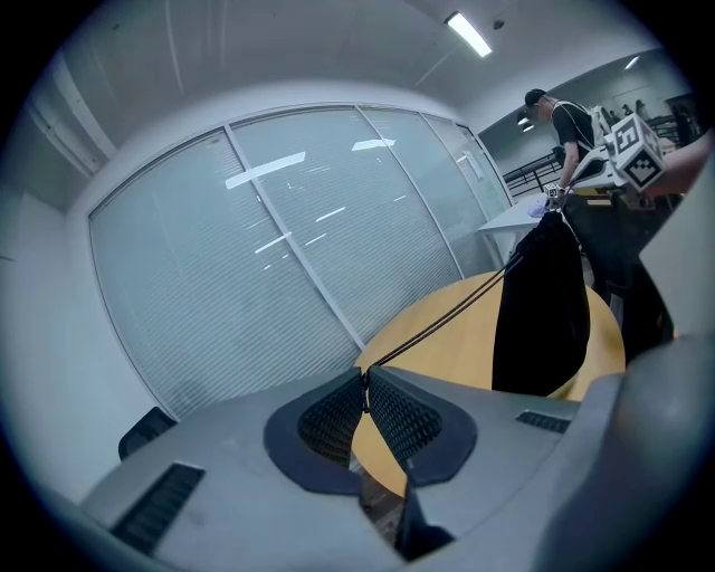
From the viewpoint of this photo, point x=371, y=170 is 108.7 centimeters away.
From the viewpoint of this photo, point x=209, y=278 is 63.8 centimeters away.
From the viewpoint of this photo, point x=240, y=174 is 72.3 centimeters away.
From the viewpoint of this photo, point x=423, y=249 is 121.0 centimeters away.
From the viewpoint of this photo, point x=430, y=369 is 49.9 centimeters away.
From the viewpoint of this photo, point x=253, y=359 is 68.8 centimeters away.
